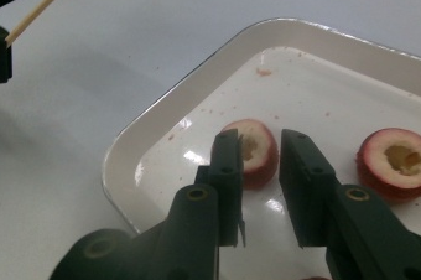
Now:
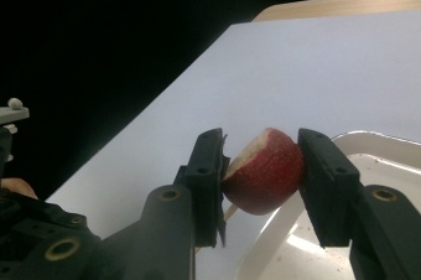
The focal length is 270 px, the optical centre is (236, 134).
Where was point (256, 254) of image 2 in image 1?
[145, 128]
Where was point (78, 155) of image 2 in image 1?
out of view
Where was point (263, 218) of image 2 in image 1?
[165, 100]
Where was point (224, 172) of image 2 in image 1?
on the gripper
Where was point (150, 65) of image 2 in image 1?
out of view
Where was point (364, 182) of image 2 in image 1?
[282, 74]
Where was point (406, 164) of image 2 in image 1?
[329, 60]
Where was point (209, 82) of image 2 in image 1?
out of view
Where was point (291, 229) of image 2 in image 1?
[193, 111]
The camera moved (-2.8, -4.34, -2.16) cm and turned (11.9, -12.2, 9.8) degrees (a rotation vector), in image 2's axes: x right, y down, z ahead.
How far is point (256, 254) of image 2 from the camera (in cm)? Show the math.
In image 1: (145, 128)
Lens distortion: small
Corrected for the turn = (145, 128) rotated by (-11.9, 12.2, -9.8) degrees = (209, 194)
Shift in y = 194 - 254 = -60 px
Pixels from centre = 194 - 134 = 60 px
Depth = (focal length · move down - pixels from centre · move ahead) / shift = (270 · (-4.34) - 60 · (-2.16)) / (-60) = (-1171.8 - (-129.6)) / (-60) = -1042.2 / (-60) = 17.4 cm
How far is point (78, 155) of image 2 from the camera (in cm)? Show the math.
In image 1: out of view, so can't triangulate
Estimated depth ≈ 57.7 cm
